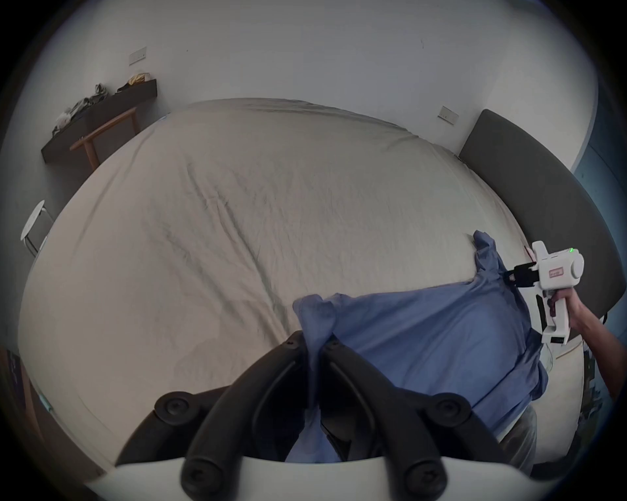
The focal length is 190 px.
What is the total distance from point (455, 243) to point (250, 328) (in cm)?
44.2

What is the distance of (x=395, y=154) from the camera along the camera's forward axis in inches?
23.36

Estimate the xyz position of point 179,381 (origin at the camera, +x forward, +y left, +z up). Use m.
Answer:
(0.131, 0.143, -0.140)

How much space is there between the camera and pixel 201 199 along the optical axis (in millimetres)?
283

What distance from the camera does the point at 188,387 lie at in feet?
0.430

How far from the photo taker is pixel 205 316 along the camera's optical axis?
181 millimetres

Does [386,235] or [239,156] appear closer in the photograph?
[386,235]

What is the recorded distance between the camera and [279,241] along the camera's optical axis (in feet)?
0.858

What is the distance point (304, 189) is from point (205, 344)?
11.84 inches

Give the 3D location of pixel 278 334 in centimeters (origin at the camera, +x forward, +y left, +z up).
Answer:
(18.8, 3.9, -9.2)

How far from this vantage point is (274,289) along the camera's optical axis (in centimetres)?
21.9

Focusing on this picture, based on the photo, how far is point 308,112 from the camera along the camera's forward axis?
0.734 m

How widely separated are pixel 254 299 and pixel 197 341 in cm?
8.3

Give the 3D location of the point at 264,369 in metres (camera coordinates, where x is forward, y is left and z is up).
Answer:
(0.066, 0.020, -0.049)

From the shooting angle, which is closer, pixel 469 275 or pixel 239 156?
pixel 469 275

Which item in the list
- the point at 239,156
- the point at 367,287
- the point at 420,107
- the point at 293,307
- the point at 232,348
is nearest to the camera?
the point at 232,348

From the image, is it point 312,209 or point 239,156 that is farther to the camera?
point 239,156

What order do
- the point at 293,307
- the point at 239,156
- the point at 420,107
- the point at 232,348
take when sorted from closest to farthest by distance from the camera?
the point at 232,348
the point at 293,307
the point at 239,156
the point at 420,107

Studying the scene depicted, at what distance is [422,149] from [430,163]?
209 millimetres

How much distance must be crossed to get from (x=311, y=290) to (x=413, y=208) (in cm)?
32.2

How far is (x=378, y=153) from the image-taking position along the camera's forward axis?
55.4 cm

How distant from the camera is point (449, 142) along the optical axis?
1018 millimetres

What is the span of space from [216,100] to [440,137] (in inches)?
60.55
